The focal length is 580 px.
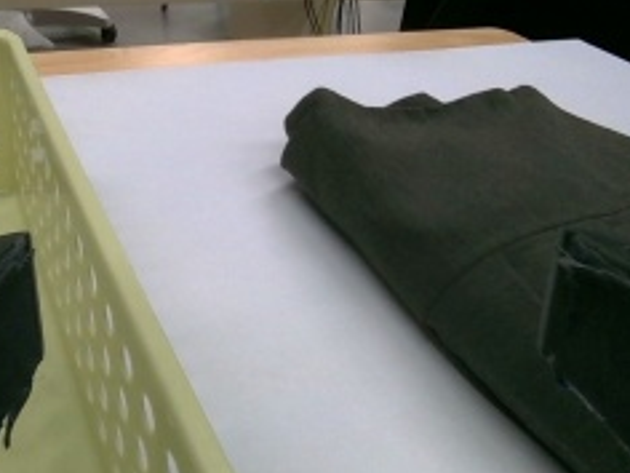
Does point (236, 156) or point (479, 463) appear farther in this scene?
point (236, 156)

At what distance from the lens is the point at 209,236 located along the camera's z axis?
0.29 m

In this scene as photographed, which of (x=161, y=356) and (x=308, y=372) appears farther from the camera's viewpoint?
(x=308, y=372)

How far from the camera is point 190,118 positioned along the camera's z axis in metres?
0.38

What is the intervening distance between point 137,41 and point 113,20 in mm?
210

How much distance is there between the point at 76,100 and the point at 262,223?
0.17 meters

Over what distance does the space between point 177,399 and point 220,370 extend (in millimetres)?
112

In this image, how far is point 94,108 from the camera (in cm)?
37.1

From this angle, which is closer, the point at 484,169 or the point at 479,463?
the point at 479,463

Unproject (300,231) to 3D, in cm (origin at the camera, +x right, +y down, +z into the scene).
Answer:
(-0.9, -0.3, 30.7)

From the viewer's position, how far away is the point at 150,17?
2246 mm

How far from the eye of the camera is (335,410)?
8.79 inches

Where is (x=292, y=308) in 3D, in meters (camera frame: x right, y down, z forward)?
(-0.011, 0.032, 0.261)

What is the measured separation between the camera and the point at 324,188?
29.6 cm

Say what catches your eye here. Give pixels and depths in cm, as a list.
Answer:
- garment (527, 183): 30.9 cm
- basket (62, 169): 17.3 cm

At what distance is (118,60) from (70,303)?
1.130ft

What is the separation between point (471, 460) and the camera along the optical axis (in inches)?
8.63

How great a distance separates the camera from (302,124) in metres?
0.31
